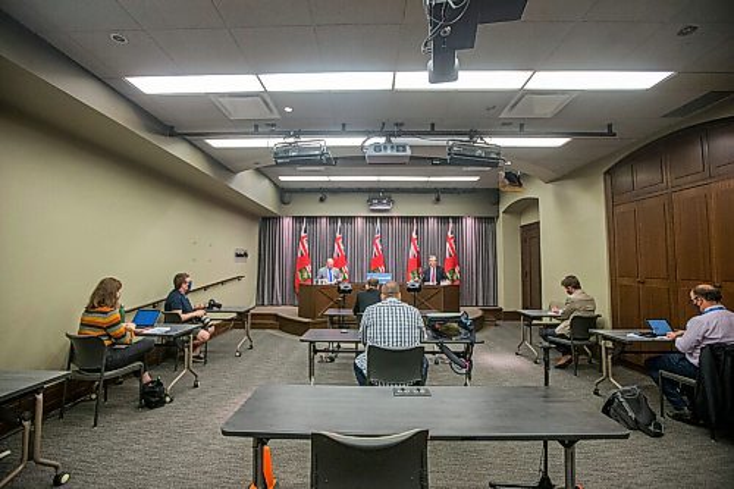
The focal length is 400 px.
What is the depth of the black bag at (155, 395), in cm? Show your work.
Edges: (153, 378), (153, 408)
Real size ≈ 30.2 cm
Apparent size = 408 - 378 = 30 px
Depth = focal length × real size / apparent size = 400 × 30.2 / 30 = 402.7 cm
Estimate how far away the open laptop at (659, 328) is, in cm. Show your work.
Edges: (649, 327), (671, 327)
Real size ≈ 23.6 cm
Apparent size = 671 - 649 = 22 px
Depth = focal length × real size / apparent size = 400 × 23.6 / 22 = 429.1 cm
